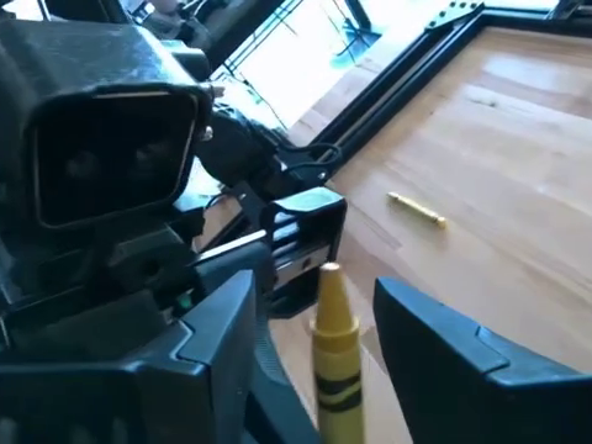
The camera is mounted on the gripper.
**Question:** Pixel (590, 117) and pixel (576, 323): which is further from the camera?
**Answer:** pixel (590, 117)

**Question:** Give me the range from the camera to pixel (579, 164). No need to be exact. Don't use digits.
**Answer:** thirty-seven centimetres

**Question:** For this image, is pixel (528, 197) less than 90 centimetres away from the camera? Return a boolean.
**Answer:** true

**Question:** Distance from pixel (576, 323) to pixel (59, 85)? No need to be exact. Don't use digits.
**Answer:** thirty-six centimetres

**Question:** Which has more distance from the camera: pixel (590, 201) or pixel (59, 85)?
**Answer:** pixel (590, 201)

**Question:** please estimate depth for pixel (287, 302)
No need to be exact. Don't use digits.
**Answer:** eighteen centimetres

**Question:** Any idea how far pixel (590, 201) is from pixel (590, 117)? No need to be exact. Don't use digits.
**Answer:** ten centimetres

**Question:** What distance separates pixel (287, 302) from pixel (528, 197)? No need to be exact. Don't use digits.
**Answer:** thirty-one centimetres

